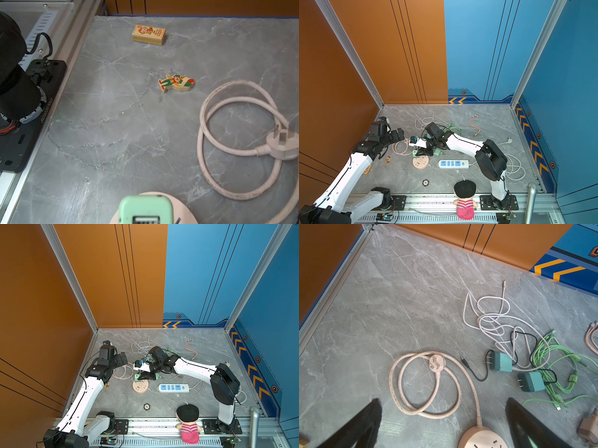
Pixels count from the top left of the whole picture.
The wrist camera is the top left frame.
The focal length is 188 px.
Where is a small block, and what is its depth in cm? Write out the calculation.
Position in the image: (148, 34)
Edges: (133, 32), (164, 37)
Apparent span = sqrt((164 - 133)^2 + (37 - 32)^2) = 31 px
Actual span: about 6.2 cm
Depth = focal length * actual span / apparent span = 188 * 6.2 / 31 = 37.6 cm
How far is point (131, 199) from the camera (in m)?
0.088
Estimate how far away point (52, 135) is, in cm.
28.5
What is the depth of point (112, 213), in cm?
22.8
